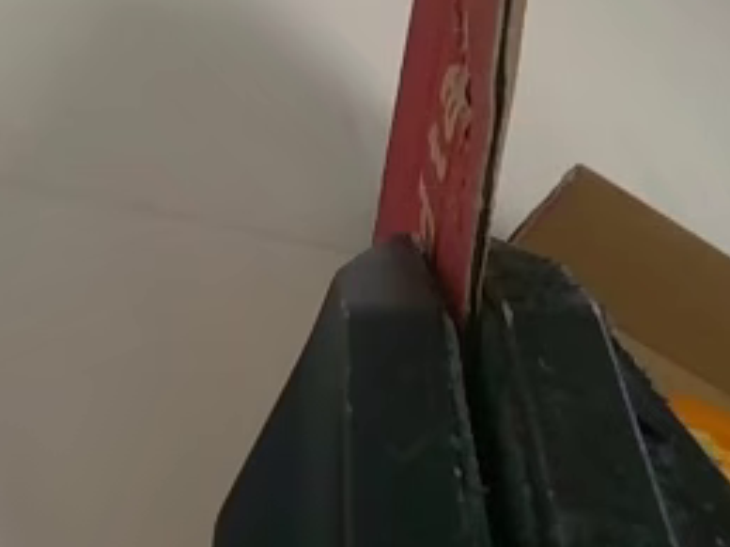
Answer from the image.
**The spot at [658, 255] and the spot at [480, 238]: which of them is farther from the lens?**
That's the spot at [658, 255].

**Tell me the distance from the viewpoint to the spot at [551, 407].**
The depth is 6.9 centimeters.

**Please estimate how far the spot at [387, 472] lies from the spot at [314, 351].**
Best guess: 1.3 centimeters.

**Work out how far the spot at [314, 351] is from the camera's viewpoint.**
Close to 7.5 centimeters.

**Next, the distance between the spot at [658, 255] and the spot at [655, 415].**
Just about 30.8 centimeters.

